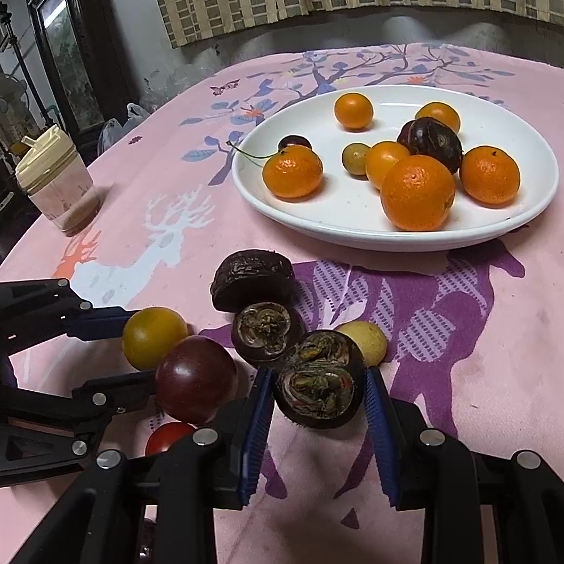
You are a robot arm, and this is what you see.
Taking the dark brown round fruit at pixel (x=198, y=376) as the fixed target, in which direction, right or left, must the plate at pixel (x=345, y=214) travel within the frame?
Left.

To get the dark brown round fruit at pixel (x=198, y=376) over to the plate at pixel (x=345, y=214), would it have to move closer to the camera or farther from the camera?
Farther.

In this wrist-camera shot, is the dark purple round fruit at pixel (x=295, y=137) to the right or the left of the dark brown round fruit at pixel (x=198, y=376)?
Right.

On screen, must the dark purple round fruit at pixel (x=295, y=137) move down or up to reach the wrinkled dark fruit at pixel (x=322, y=373)?
Down.

